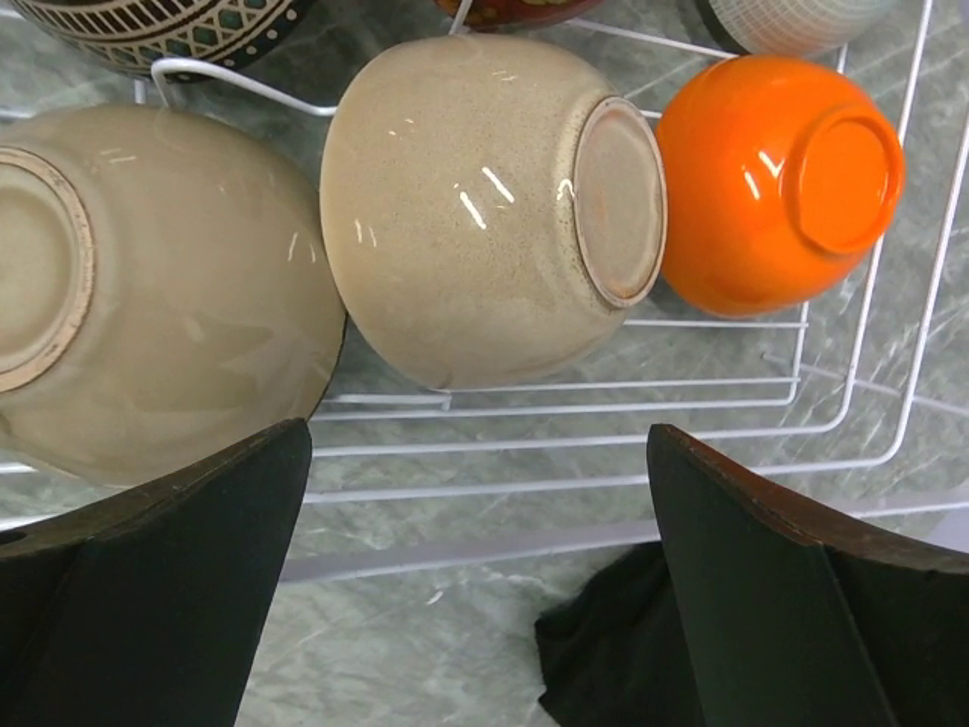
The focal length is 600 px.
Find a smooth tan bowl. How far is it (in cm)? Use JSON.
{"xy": [495, 190], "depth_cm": 14.8}
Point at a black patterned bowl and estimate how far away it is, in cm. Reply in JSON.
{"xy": [126, 34], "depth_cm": 14.7}
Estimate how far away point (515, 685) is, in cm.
32.9
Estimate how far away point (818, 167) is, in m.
0.223
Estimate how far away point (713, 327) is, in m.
0.318
